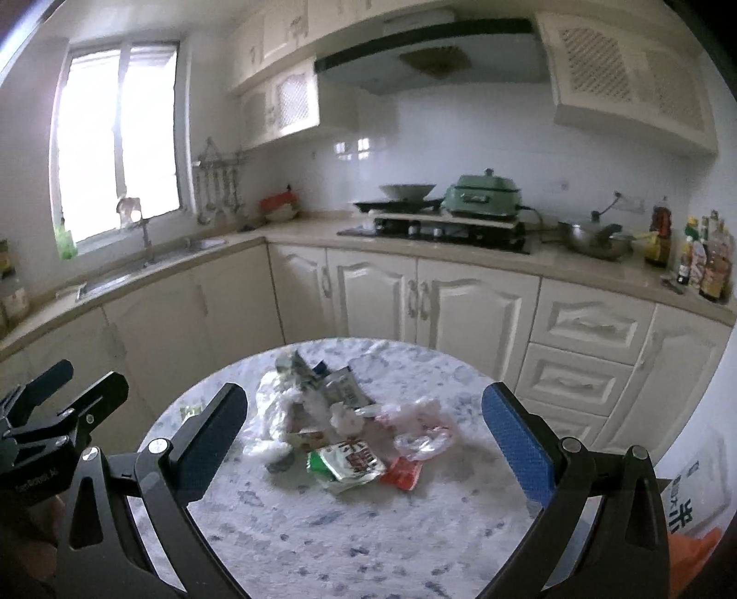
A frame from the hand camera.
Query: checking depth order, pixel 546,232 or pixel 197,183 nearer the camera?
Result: pixel 546,232
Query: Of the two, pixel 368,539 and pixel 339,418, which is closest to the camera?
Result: pixel 368,539
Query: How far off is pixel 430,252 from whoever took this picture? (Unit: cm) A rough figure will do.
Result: 87
